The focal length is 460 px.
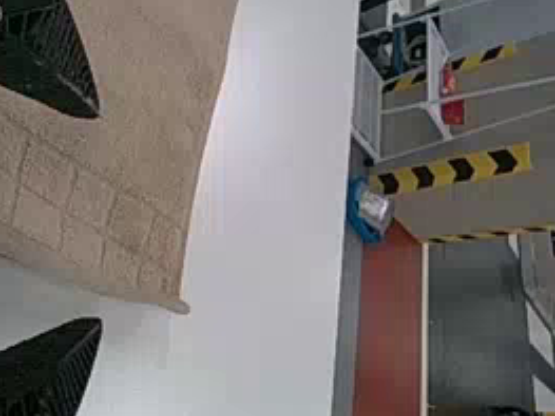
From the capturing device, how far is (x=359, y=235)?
235.5cm

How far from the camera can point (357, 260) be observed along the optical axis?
2328 mm

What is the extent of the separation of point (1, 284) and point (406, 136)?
7.911 feet

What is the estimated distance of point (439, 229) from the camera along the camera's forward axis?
2784 mm

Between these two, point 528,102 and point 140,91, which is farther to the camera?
point 528,102

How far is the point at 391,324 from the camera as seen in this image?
2554 millimetres

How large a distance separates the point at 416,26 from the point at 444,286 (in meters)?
1.836

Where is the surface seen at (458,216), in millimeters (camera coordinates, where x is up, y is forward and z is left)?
(-49, 2599, -1030)

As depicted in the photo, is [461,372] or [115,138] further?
[461,372]

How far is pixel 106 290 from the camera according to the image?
24.6 centimetres

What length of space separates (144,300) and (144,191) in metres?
0.075

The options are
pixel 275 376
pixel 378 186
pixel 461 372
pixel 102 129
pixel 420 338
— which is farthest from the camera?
pixel 461 372

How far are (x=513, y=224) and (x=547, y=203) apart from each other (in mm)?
281

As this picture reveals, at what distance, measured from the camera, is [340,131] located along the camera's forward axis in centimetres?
55.0

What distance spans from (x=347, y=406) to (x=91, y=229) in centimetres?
201.0

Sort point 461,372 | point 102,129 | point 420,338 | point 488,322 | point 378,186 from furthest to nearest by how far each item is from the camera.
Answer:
1. point 488,322
2. point 461,372
3. point 420,338
4. point 378,186
5. point 102,129

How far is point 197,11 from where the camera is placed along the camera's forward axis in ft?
1.217

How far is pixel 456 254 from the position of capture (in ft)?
12.331

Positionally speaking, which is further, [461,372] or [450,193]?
[461,372]

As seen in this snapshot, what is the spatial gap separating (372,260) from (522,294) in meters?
4.316

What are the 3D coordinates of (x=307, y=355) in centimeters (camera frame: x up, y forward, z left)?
(-13.7, 42.2, -2.7)

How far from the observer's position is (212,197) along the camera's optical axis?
360 millimetres

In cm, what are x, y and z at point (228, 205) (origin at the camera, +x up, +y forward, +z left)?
(0.2, 37.3, 3.9)
